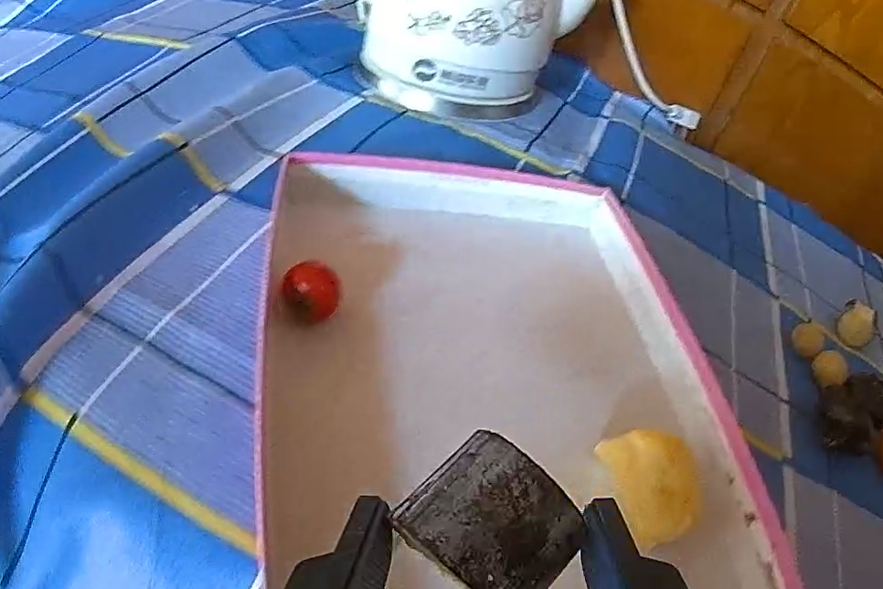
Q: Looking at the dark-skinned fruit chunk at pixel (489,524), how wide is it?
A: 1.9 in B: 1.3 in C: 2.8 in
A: B: 1.3 in
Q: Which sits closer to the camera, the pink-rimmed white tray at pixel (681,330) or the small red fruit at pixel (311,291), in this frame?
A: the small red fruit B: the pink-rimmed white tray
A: A: the small red fruit
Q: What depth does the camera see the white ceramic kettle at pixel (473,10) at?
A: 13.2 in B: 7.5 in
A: A: 13.2 in
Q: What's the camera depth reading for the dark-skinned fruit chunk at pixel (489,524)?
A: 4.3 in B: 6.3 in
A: A: 4.3 in
